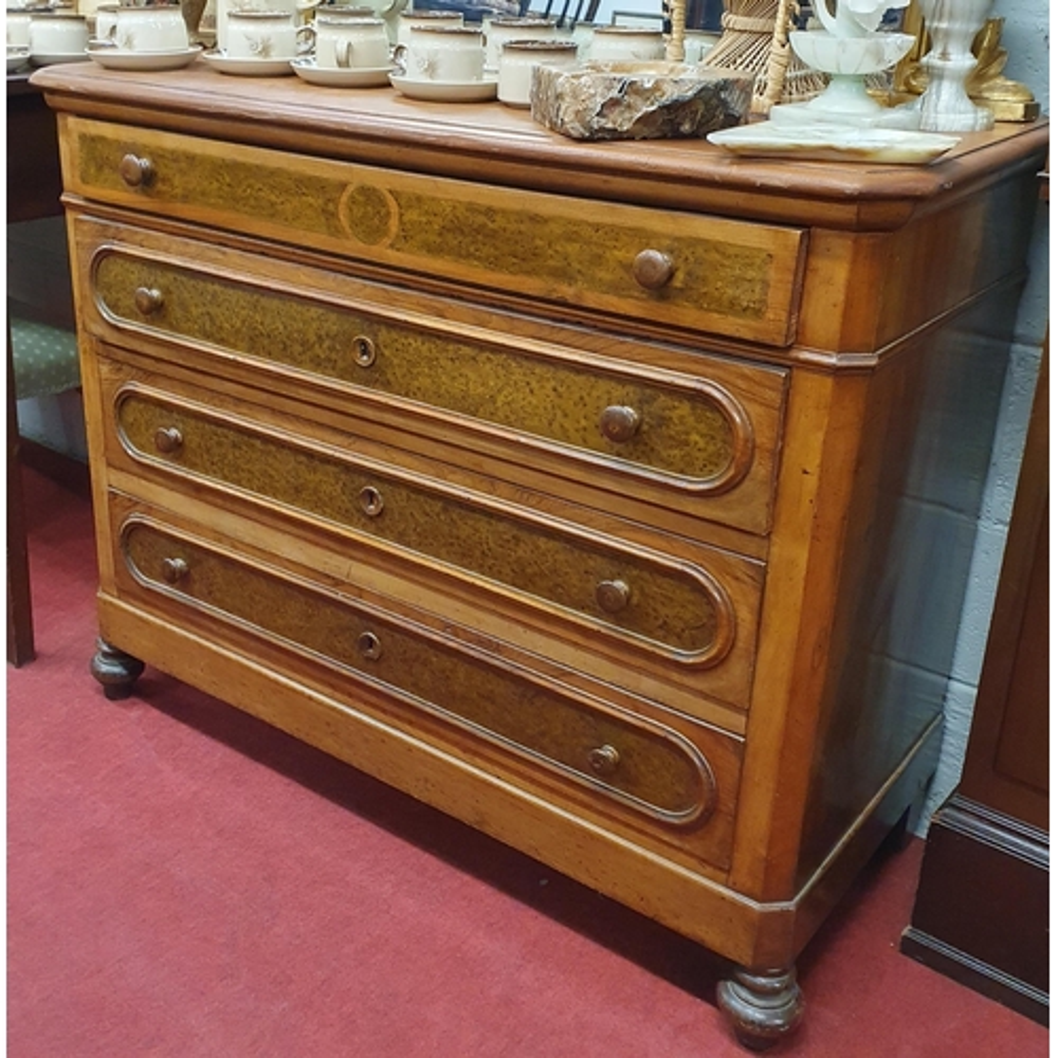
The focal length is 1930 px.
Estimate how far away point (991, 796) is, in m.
2.349
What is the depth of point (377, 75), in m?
2.406
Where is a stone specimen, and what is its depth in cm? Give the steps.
Pixel: (640, 100)
Edges: (530, 100), (750, 100)
Apparent size = 750 − 530 = 220 px
Physical size ≈ 23.2 cm
Distance from the camera = focal length × physical size / apparent size = 1930 × 23.2 / 220 = 203.5 cm
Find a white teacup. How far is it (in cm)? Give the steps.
Pixel: (443, 53)
Edges: (394, 53), (483, 53)
Apparent size = 483 − 394 = 89 px
Physical size ≈ 10.5 cm
Distance from the camera = focal length × physical size / apparent size = 1930 × 10.5 / 89 = 227.7 cm
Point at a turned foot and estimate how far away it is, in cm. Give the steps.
Pixel: (762, 1006)
Edges: (724, 1012), (803, 999)
Apparent size = √((803 − 724)² + (1012 − 999)²) = 80 px
Physical size ≈ 9.2 cm
Distance from the camera = focal length × physical size / apparent size = 1930 × 9.2 / 80 = 221.9 cm
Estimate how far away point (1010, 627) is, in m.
2.278
